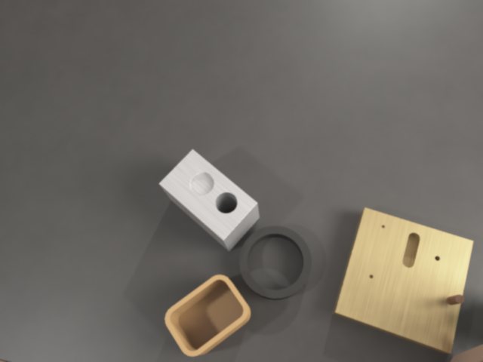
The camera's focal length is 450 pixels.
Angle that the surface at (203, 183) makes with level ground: 0 degrees
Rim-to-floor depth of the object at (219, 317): 5 cm
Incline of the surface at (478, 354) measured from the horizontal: 90 degrees
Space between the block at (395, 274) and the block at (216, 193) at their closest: 14 cm
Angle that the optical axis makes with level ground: 70 degrees
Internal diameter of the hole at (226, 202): 3 cm
